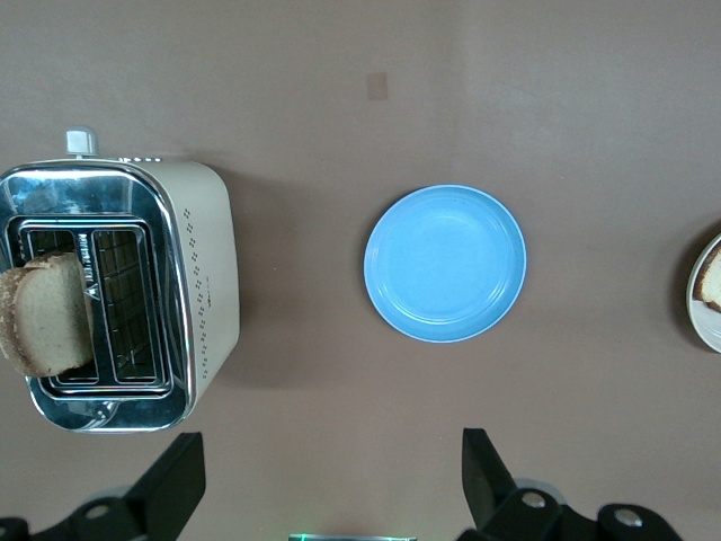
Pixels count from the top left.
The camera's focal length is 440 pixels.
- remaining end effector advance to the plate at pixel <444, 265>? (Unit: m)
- Something like 0.391 metres.
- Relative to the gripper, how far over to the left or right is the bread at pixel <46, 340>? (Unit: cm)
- Just about 25.0 centimetres to the left.
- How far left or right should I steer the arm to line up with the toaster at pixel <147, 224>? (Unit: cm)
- About 16.8 centimetres to the left, I think.
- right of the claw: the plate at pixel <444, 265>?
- yep
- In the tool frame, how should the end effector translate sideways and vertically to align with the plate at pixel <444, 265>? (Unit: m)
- Shift 0.110 metres to the right and 0.041 metres up.
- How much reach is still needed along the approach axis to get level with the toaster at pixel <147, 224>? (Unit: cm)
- 19.9 centimetres ahead.
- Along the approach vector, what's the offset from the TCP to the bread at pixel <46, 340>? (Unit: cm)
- The bread at pixel <46, 340> is 19.0 centimetres ahead.
